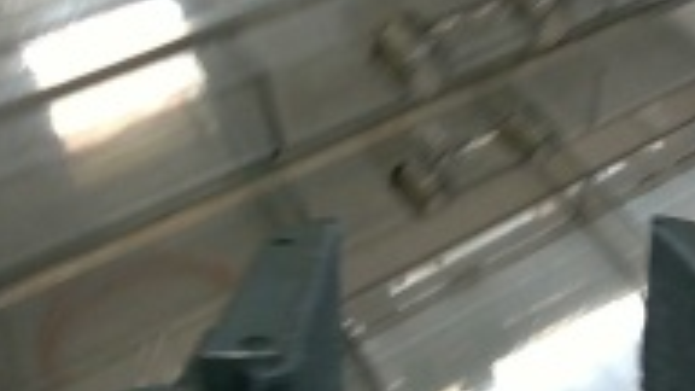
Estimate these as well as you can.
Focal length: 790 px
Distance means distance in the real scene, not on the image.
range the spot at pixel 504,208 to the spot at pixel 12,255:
125 mm.
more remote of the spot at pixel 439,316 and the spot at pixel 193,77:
The spot at pixel 439,316.
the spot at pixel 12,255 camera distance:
130 mm.
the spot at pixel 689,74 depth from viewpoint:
185 mm.
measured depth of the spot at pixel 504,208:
210 mm.
